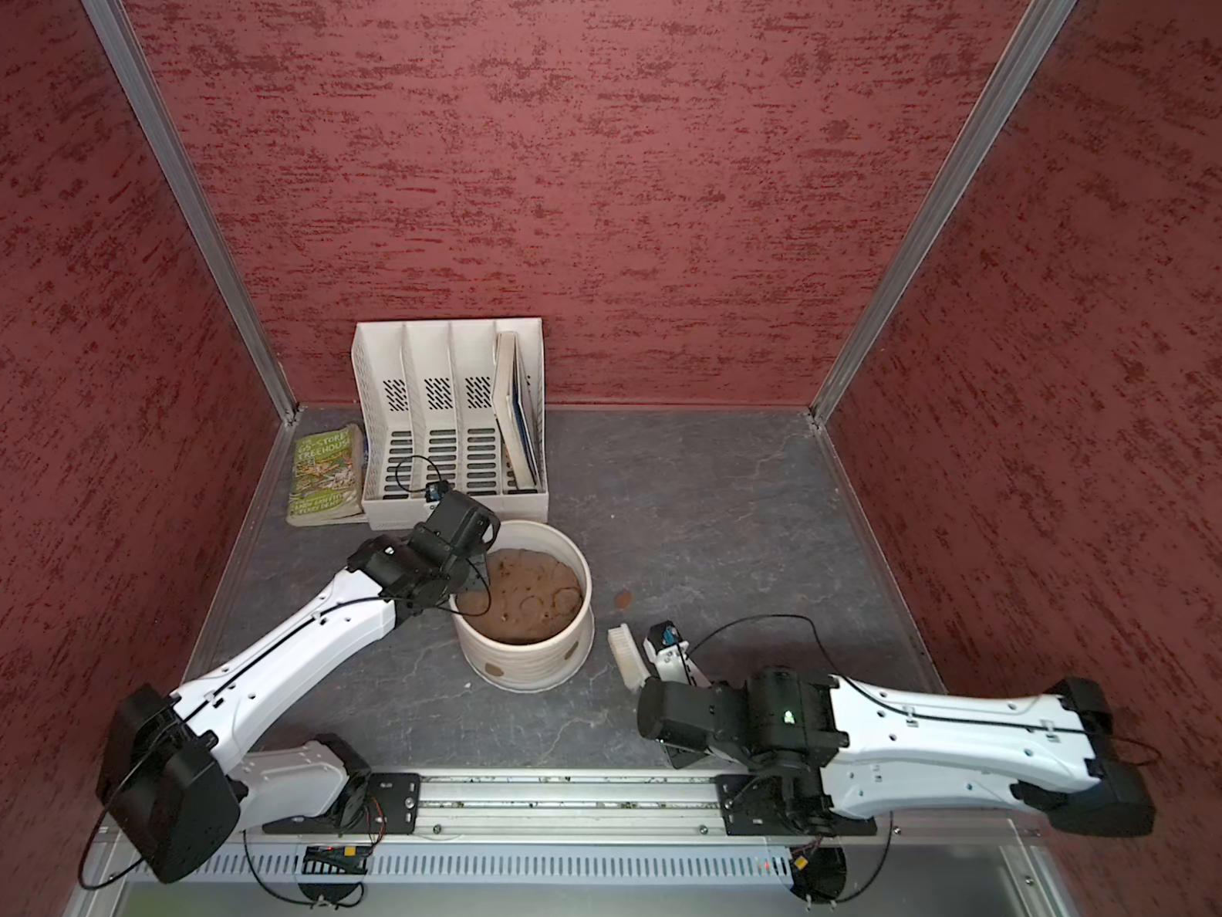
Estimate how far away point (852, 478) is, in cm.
117.5
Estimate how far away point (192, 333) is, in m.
0.932
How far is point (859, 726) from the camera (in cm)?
46.6
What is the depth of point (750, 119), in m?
0.813
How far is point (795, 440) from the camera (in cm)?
118.8
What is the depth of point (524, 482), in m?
1.083
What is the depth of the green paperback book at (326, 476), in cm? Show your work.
Opposite edges: (291, 479), (361, 473)
Actual size: about 13.8 cm
Apparent size = sqrt((361 - 291)^2 + (479 - 473)^2) = 70 px
Focal length: about 560 px
Distance from the camera = focal length * actual size / apparent size = 560 * 13.8 / 70 = 110.4 cm
